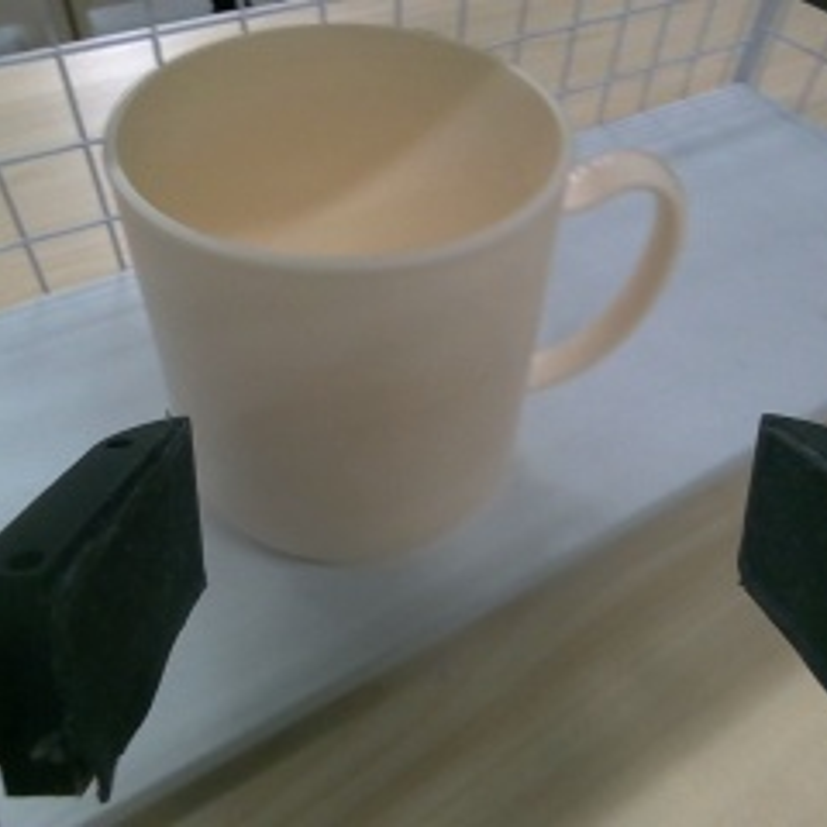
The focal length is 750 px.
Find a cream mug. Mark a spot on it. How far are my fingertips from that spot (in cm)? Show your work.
Where the fingertips would meet: pixel (460, 463), depth ≈ 11.4 cm
Cream mug: pixel (342, 180), depth ≈ 17.4 cm
Forward = object depth - fingertip depth = 17.4 - 11.4 = 6.0 cm
Right of the fingertips ≈ -2.2 cm
Down from the fingertips ≈ -6.2 cm
Straight-line distance = sqrt(forward^2 + right^2 + down^2) = sqrt(6.0^2 + (-2.2)^2 + (-6.2)^2) = 8.9 cm
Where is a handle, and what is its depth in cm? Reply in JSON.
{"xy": [621, 174], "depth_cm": 14.4}
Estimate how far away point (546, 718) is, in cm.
17.2
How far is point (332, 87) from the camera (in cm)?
16.2
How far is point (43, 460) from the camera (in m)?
0.19
